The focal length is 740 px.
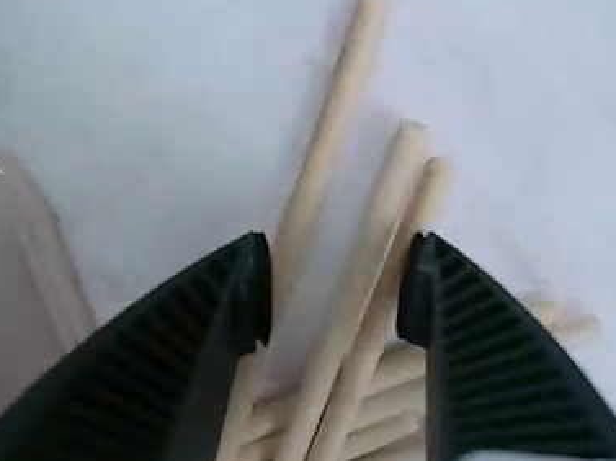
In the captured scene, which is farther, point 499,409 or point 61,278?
point 61,278

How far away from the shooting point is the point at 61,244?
0.470 feet

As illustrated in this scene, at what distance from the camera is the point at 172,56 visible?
0.12m

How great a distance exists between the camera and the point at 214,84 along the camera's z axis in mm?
126

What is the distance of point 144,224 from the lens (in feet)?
0.46

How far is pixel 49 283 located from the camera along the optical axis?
144 mm

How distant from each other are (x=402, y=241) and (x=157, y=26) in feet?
0.19

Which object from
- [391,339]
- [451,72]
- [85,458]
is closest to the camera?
[85,458]

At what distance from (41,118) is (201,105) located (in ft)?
0.10

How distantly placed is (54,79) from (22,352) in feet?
0.17

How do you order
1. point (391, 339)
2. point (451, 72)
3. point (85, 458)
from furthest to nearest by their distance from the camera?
point (391, 339)
point (451, 72)
point (85, 458)

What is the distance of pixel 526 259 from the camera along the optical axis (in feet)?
0.44

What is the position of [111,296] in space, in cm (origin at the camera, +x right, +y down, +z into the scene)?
(-3.9, 1.3, 14.8)

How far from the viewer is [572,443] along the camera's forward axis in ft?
0.29

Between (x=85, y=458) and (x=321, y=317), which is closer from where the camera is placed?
(x=85, y=458)

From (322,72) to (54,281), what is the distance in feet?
0.22

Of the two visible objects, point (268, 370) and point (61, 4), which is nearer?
point (61, 4)

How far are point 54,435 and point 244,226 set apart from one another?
5.8 cm

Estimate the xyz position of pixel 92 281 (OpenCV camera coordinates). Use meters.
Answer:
(-0.042, 0.010, 0.147)

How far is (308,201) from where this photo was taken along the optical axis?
0.13m

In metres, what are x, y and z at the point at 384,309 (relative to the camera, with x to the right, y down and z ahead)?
(0.014, 0.015, 0.141)

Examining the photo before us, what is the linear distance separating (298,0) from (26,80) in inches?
2.02

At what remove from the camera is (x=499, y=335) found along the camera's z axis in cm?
10.6
